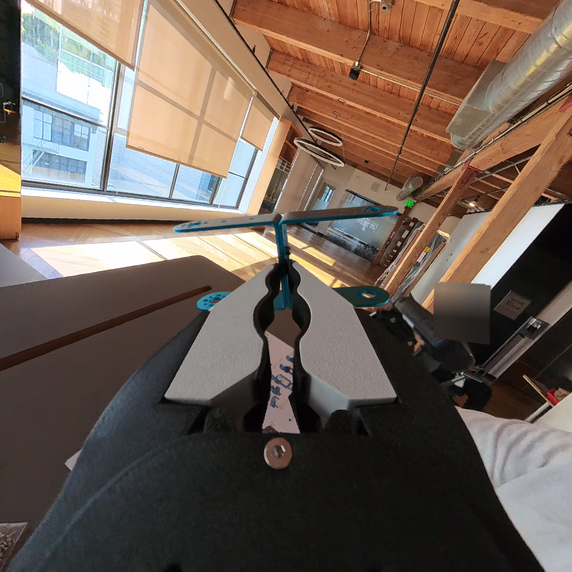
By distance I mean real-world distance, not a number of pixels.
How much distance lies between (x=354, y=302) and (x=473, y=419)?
440 mm

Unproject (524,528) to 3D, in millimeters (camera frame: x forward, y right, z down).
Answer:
(305, 303, 308)

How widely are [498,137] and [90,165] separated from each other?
514.2 cm

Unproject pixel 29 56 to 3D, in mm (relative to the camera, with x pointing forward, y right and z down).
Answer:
(2191, -2344, -2099)

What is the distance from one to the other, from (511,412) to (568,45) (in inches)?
169.12

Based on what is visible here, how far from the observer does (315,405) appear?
2.82 inches

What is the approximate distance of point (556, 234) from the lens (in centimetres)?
367.5

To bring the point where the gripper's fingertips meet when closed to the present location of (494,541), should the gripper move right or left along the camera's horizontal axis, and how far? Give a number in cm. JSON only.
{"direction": "right", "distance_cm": 3.7}

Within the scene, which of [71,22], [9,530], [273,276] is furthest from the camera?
[71,22]

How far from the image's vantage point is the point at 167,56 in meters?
3.007

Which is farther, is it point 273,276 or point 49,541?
point 273,276

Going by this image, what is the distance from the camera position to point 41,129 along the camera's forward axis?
8.307 feet

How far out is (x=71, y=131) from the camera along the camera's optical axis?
275.2 cm

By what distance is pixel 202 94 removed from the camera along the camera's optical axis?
3689 mm

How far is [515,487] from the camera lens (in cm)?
34.3

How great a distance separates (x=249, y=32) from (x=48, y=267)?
439.6cm

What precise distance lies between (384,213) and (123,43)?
3.987 meters

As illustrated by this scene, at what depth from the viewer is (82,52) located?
2.483m

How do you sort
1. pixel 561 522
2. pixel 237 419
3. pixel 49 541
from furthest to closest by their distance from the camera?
1. pixel 561 522
2. pixel 237 419
3. pixel 49 541

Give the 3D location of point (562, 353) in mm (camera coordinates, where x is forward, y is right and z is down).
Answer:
(3982, 4594, 1120)

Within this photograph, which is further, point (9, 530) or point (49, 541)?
point (9, 530)

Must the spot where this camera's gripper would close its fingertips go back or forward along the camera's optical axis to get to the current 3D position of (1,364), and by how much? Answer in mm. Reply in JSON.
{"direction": "forward", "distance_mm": 156}

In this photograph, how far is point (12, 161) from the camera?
1.986m

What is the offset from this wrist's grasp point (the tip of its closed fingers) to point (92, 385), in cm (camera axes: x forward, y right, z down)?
(17.9, -26.7, 15.2)

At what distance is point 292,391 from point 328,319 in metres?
0.433

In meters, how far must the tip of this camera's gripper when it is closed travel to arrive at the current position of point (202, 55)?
4.718

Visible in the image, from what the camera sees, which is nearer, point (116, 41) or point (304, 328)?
point (304, 328)
